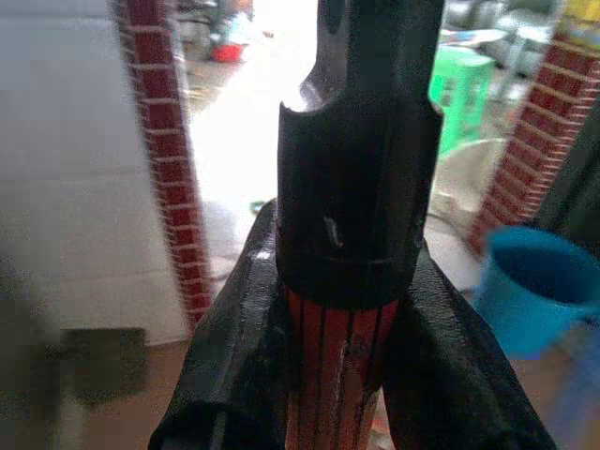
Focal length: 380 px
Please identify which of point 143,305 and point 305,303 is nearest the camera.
point 305,303
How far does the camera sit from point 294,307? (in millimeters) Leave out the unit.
65
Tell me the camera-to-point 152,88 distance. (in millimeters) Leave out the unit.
569
